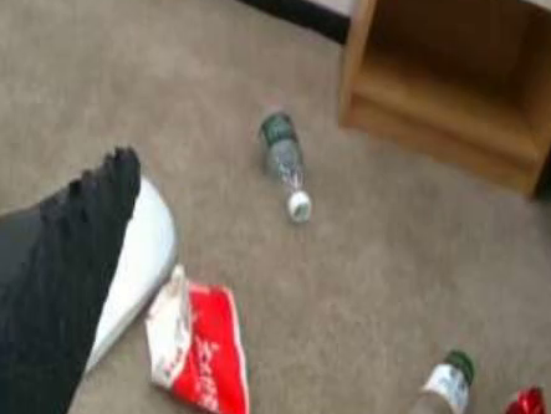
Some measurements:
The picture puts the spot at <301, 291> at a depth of 82.0 centimetres.
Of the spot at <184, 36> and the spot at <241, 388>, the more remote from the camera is the spot at <184, 36>.
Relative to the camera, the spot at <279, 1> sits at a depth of 138.0 centimetres.
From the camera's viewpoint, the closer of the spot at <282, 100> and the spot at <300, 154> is the spot at <300, 154>.
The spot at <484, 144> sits 111.4 centimetres from the camera.
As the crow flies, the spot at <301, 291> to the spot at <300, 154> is 19.8 centimetres.
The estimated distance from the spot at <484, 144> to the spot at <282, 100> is 38.8 centimetres.
